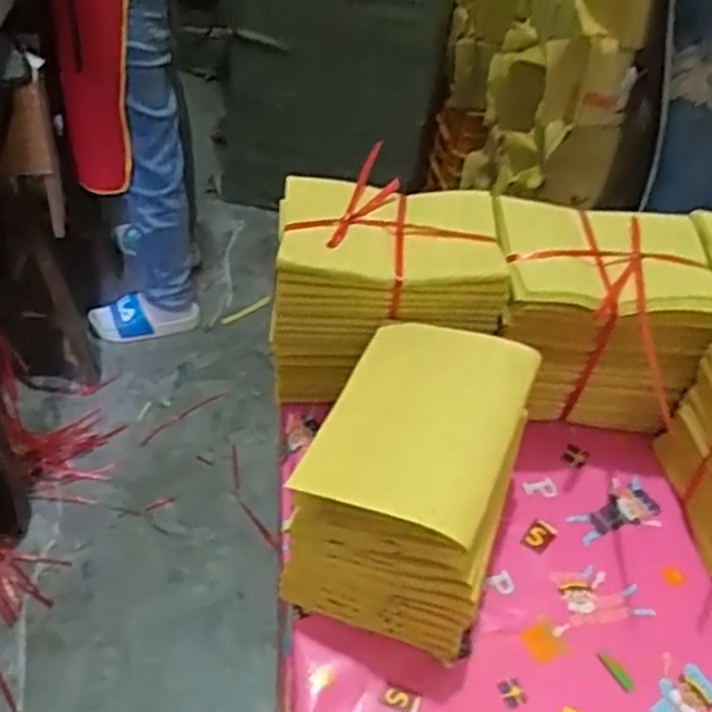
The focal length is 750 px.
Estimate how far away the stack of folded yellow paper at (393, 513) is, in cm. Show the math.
Edge pixels: (439, 327), (360, 629)
Physical size ~ 20.5 cm
Size in pixels = sqrt((439 - 360)**2 + (629 - 327)**2) = 312 px
Depth = focal length * physical size / size in pixels = 750 * 20.5 / 312 = 49.3 cm
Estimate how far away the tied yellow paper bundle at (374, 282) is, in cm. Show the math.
Edge pixels: (327, 179), (327, 403)
Physical size ~ 17.7 cm
Size in pixels = 403 - 179 = 224 px
Depth = focal length * physical size / size in pixels = 750 * 17.7 / 224 = 59.3 cm
